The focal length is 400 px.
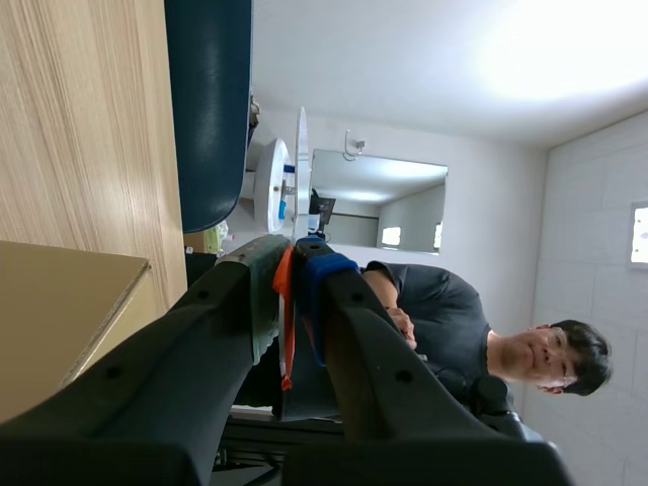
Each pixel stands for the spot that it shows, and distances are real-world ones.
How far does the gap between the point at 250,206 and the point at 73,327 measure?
238.6 cm

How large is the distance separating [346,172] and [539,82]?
132.4 centimetres

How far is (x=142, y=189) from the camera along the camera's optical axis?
1.319ft

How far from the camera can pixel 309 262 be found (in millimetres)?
103

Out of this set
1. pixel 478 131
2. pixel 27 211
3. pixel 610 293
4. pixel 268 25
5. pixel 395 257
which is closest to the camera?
pixel 27 211

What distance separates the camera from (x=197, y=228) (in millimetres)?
611

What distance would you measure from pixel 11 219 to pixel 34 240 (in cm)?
2.6

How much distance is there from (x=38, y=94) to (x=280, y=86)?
2181 mm

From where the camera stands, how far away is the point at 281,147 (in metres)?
2.29

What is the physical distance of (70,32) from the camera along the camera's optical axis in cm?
25.8

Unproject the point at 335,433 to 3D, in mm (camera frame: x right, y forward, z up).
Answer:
(11, 838, -412)

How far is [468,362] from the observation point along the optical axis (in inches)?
42.50

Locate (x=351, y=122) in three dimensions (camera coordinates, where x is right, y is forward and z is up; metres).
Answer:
(0.141, 2.614, 0.779)

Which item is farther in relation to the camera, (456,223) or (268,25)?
(456,223)

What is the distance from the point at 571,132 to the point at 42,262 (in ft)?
8.85

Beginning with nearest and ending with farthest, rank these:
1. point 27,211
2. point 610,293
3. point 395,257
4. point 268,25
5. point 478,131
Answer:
point 27,211 < point 268,25 < point 610,293 < point 478,131 < point 395,257

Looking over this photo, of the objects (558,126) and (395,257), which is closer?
(558,126)

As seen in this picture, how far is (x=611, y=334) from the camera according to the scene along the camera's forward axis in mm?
1982

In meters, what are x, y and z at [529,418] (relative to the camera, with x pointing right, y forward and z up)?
(1.275, 2.515, -1.147)

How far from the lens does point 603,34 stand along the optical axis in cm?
143.4

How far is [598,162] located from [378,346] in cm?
261.4

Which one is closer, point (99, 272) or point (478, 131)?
point (99, 272)

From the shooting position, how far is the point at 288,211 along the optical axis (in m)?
2.62
